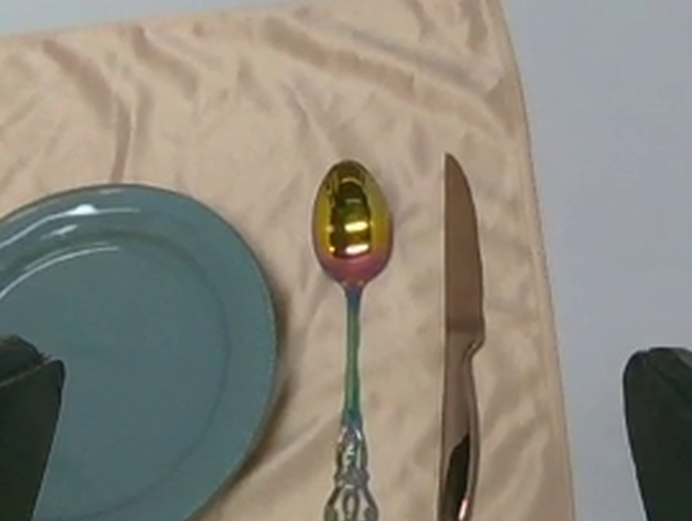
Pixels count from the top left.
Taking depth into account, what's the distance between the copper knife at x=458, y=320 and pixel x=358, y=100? 15.8 centimetres.
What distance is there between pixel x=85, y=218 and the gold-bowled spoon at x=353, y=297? 16.4 centimetres.
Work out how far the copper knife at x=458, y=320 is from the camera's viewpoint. 52.2 centimetres.
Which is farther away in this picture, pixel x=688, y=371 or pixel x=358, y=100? Pixel x=358, y=100.
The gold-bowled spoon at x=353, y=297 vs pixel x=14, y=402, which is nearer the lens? Pixel x=14, y=402.
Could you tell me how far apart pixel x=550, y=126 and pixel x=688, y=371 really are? 46.1 centimetres.
